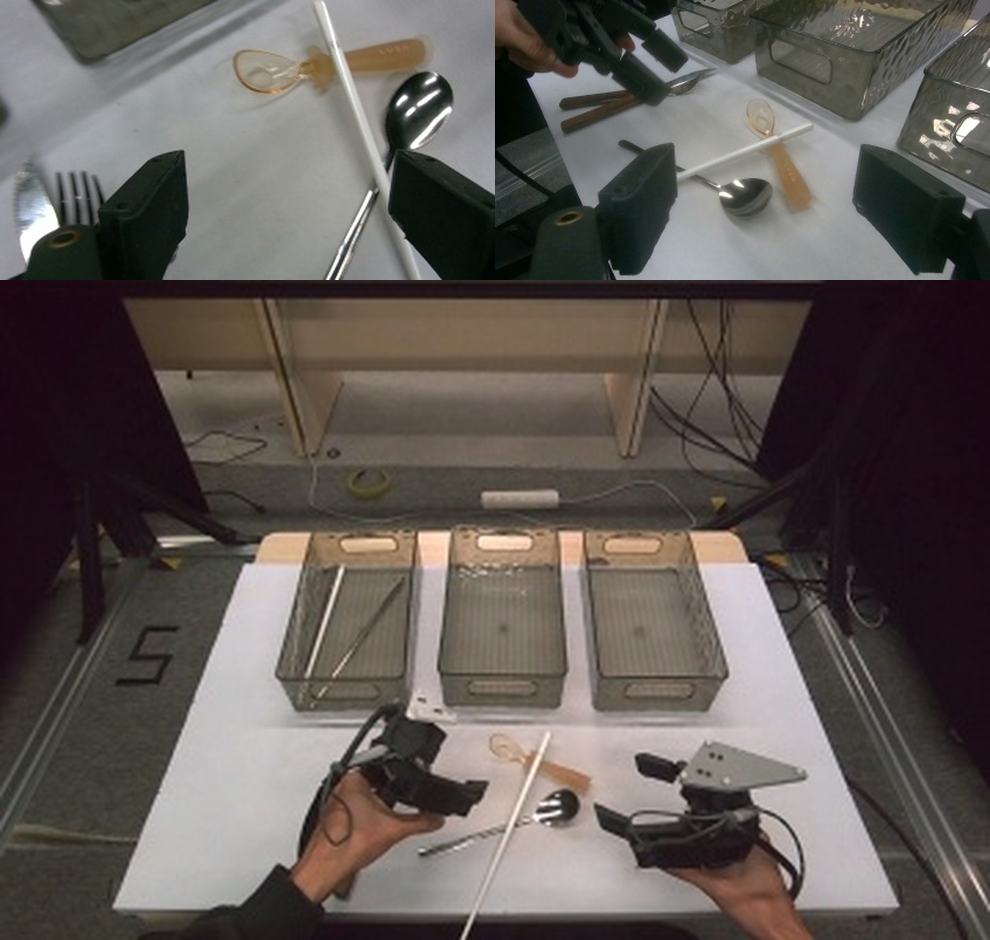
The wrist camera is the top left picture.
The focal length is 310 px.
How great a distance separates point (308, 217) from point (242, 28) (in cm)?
12.4

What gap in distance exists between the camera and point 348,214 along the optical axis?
164 mm

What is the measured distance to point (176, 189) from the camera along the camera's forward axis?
9.1cm

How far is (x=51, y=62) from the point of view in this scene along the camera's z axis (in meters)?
0.176

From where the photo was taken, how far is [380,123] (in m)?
0.186

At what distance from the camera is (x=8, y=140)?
0.522 feet

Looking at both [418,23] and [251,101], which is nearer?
[251,101]

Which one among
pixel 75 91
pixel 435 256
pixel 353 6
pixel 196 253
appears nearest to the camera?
pixel 435 256

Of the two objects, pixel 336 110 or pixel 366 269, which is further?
pixel 336 110

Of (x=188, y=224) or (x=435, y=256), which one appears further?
(x=188, y=224)

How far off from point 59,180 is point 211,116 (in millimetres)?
82

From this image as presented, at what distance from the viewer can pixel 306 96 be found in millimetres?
186

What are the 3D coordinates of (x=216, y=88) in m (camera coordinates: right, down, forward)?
(-0.018, -0.031, 0.182)

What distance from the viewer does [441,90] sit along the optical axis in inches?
6.76

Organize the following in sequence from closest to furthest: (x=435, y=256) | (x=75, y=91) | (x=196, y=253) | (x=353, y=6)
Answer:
(x=435, y=256) < (x=196, y=253) < (x=75, y=91) < (x=353, y=6)

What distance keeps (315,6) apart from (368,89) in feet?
0.228

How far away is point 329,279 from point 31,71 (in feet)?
0.637

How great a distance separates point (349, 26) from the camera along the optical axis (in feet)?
0.685

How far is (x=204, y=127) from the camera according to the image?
17.3cm

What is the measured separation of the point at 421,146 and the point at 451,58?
0.078 meters

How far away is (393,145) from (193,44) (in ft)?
0.446

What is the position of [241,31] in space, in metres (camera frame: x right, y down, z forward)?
(-0.004, -0.069, 0.197)

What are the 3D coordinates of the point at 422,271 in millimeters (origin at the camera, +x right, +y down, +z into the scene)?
(95, 71, 157)
